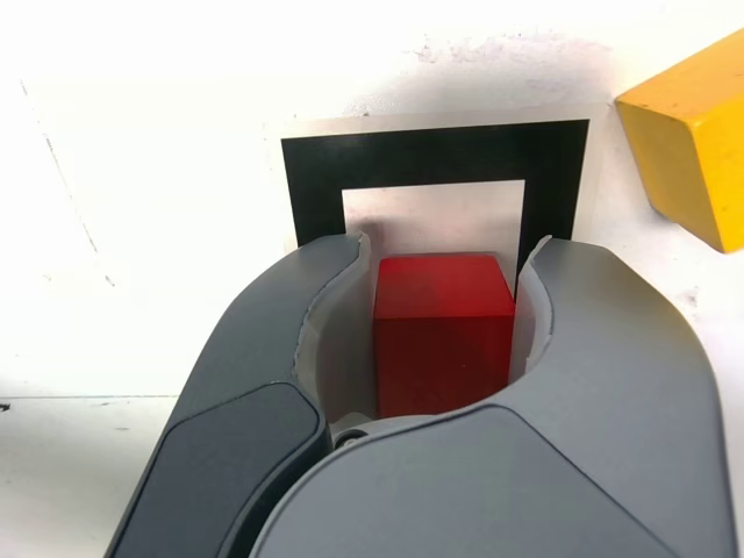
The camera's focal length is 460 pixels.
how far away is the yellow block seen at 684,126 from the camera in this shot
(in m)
0.105 m
